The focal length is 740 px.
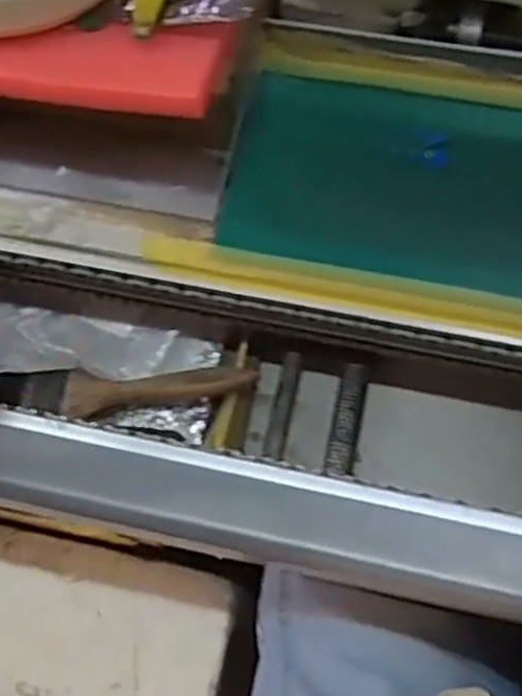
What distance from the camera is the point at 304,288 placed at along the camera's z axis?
460 millimetres

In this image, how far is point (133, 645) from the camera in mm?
609

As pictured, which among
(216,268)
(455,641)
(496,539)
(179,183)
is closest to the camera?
(496,539)

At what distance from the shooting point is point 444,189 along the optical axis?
19.11 inches

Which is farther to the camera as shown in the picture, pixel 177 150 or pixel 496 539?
pixel 177 150

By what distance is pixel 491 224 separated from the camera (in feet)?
1.614

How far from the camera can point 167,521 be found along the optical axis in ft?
1.401

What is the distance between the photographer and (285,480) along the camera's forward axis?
416 millimetres

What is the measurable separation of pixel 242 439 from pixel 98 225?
17.6 centimetres

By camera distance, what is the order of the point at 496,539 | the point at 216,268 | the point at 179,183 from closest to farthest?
the point at 496,539 → the point at 216,268 → the point at 179,183

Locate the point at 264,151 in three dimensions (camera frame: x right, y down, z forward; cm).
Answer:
(0.2, -13.1, 48.8)

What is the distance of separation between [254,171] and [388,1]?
0.822ft

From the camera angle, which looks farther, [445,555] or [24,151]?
[24,151]

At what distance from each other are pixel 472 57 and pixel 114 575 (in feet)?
1.587

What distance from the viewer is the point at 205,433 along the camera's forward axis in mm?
519

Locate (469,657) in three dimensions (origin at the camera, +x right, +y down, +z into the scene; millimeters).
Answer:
(147, 218, 534)

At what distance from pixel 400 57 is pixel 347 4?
0.161 metres

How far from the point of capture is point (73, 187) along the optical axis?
596 millimetres

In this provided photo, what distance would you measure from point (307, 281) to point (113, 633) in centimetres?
33.9

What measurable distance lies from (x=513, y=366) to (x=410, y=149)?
6.21 inches

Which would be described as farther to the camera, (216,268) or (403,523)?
(216,268)

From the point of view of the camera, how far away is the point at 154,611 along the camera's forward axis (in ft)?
2.022

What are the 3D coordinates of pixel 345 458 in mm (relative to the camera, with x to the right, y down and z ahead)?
(56, 73, 496)
